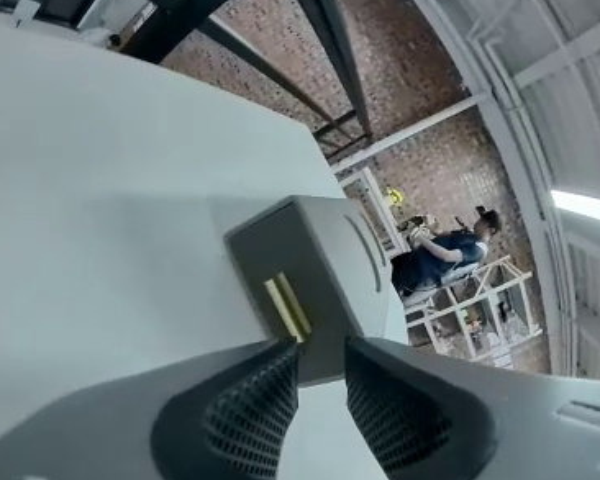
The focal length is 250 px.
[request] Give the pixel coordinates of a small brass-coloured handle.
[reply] column 284, row 307
